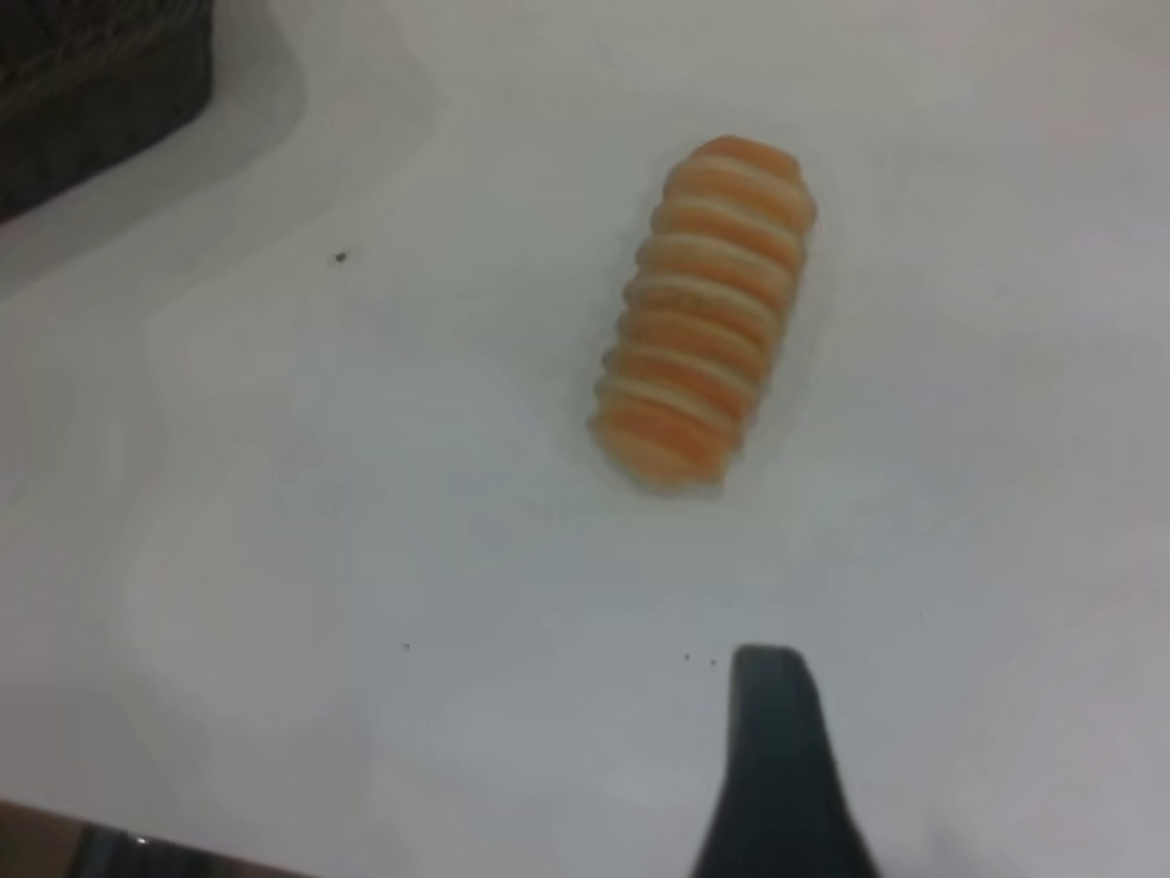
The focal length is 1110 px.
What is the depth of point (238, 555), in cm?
44.4
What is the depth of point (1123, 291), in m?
0.447
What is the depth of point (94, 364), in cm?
48.0
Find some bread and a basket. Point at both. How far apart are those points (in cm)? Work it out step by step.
Bread: at (704, 339), depth ≈ 41.2 cm
Basket: at (101, 83), depth ≈ 46.5 cm
Offset across the image ≈ 26.8 cm
Depth offset = 46.5 - 41.2 = 5.3 cm
Total distance = √(offset across the image² + depth offset²) = √(26.8² + 5.3²) = 27.3 cm
